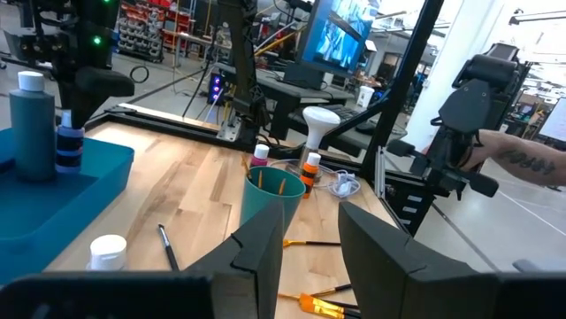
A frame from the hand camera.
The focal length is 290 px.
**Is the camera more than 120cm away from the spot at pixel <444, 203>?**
yes

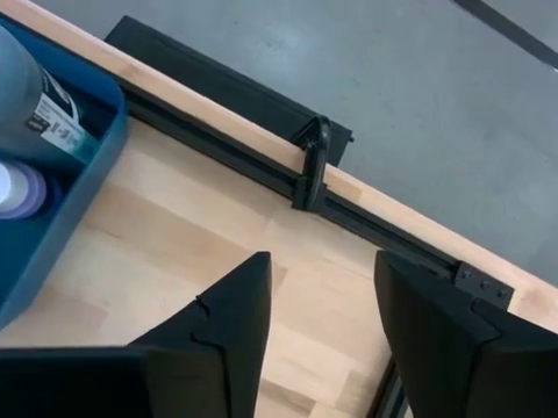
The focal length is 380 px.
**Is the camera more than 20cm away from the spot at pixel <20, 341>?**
yes

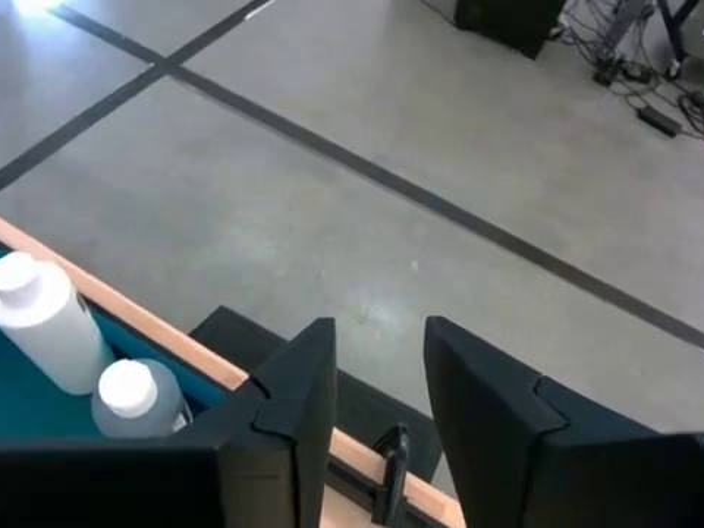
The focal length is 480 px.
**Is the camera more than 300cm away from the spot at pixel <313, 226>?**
no

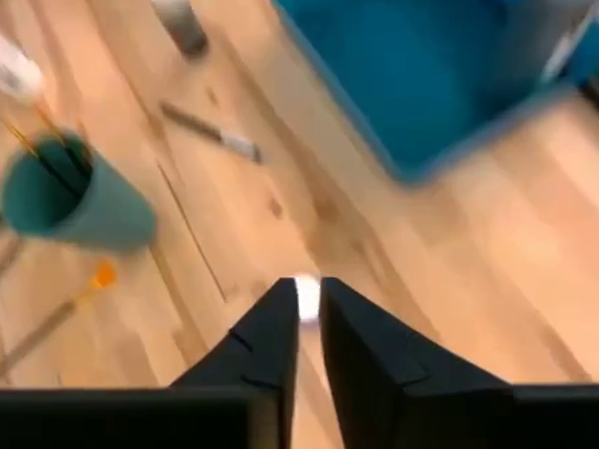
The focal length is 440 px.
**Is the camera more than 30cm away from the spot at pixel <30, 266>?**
yes

